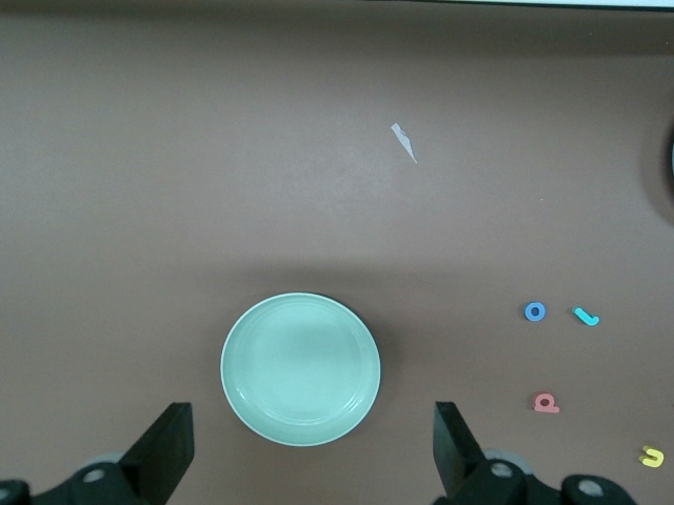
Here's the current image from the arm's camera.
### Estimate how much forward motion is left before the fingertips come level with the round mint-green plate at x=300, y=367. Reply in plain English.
Along where the gripper points, the separation between its tips and the round mint-green plate at x=300, y=367 is 0.350 m.

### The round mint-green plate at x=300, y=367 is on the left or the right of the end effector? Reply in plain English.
To grasp the round mint-green plate at x=300, y=367, the jaws have to slide left.

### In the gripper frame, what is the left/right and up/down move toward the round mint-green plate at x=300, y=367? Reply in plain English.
The alignment correction needed for the round mint-green plate at x=300, y=367 in the tool frame is 0.041 m left and 0.111 m down.

